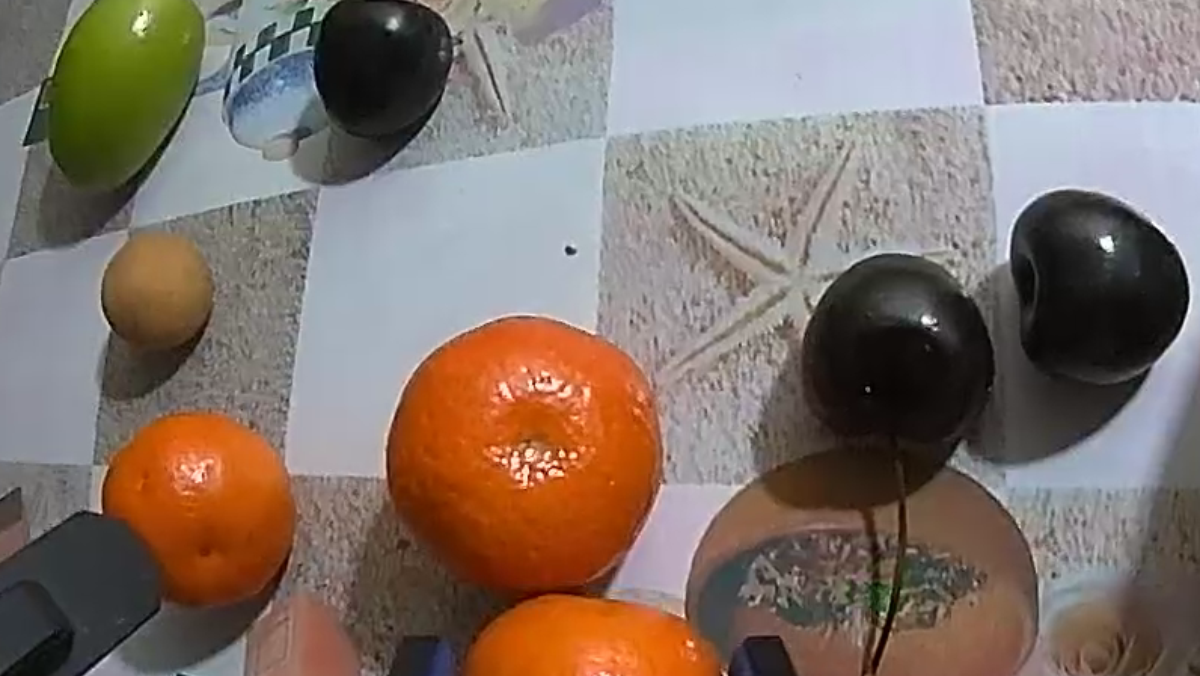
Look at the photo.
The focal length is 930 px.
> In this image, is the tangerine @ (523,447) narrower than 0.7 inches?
No
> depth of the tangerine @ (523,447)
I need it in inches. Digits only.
4.8
